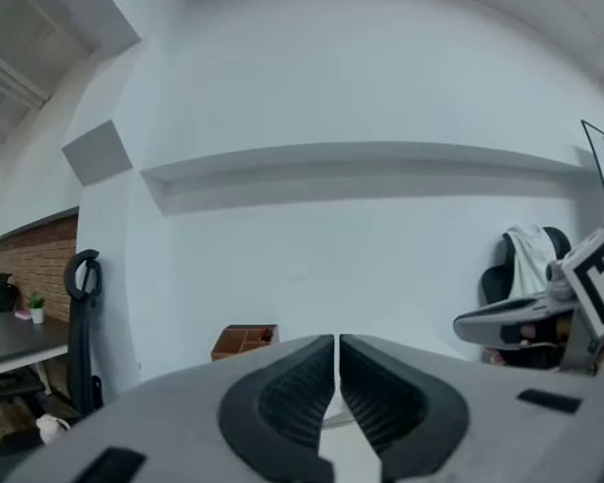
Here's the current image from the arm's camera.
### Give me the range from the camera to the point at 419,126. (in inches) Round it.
about 23 in

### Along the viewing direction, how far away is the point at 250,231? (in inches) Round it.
about 31 in

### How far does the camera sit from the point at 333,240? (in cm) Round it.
about 76 cm

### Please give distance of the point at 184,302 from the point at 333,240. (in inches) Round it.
about 26 in

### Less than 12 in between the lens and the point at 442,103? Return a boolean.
false

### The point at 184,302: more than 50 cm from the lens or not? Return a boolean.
true

